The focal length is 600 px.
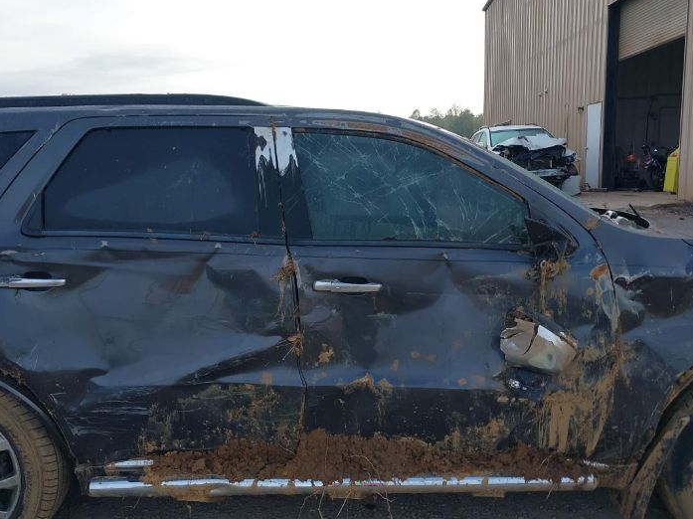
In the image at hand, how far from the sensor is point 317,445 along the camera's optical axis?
2504 mm

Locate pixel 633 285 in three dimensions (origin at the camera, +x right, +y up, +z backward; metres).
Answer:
(1.16, -0.11, -2.45)

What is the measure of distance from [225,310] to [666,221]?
2494mm

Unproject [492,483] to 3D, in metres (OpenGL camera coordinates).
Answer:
(0.61, -0.94, -2.51)

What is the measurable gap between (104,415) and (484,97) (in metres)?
29.8

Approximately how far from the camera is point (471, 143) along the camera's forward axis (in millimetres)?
2670

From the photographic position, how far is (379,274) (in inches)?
96.3

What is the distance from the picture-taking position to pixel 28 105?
281 cm

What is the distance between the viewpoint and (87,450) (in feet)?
8.17

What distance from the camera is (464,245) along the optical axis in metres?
2.53

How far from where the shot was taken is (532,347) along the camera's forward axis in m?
2.45

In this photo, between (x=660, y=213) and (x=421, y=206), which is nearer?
(x=421, y=206)

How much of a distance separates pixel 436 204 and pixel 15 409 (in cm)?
198

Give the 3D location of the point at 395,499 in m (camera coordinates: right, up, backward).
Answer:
(0.25, -1.22, -3.03)

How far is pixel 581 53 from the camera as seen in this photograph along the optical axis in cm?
1596

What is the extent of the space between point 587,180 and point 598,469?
14.8 m

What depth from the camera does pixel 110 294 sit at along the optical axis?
242 cm

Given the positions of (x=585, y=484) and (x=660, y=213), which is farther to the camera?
(x=660, y=213)

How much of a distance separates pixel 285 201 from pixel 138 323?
2.61 feet

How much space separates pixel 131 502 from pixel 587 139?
1545cm
